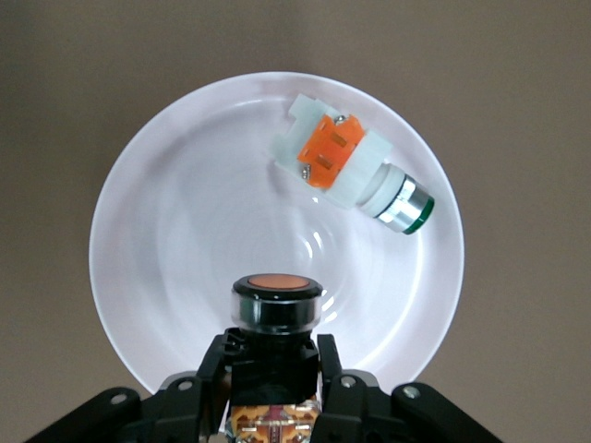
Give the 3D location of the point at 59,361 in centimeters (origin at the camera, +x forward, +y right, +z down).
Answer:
(19.1, -12.9, 7.5)

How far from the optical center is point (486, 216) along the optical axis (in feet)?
0.653

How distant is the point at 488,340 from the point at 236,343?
0.154 meters

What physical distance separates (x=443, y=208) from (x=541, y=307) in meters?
0.093

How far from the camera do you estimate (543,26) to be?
0.189 m

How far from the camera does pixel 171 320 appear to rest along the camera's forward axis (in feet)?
0.619

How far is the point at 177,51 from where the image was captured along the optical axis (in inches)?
6.99

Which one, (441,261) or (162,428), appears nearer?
(162,428)

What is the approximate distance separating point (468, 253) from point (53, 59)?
23.9 centimetres

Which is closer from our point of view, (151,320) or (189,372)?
(189,372)

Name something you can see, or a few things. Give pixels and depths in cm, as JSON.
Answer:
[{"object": "switch", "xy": [276, 310], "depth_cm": 12.2}, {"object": "plate", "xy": [167, 240], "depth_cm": 18.4}]

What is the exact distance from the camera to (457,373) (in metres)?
0.209

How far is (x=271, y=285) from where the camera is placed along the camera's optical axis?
13.1 centimetres

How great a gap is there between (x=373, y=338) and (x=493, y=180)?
11.0cm

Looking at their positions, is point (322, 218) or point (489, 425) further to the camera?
point (489, 425)

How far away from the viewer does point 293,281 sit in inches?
5.51

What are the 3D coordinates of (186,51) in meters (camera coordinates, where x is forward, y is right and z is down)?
(0.178, -0.056, -0.086)

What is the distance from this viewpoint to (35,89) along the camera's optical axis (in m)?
0.175
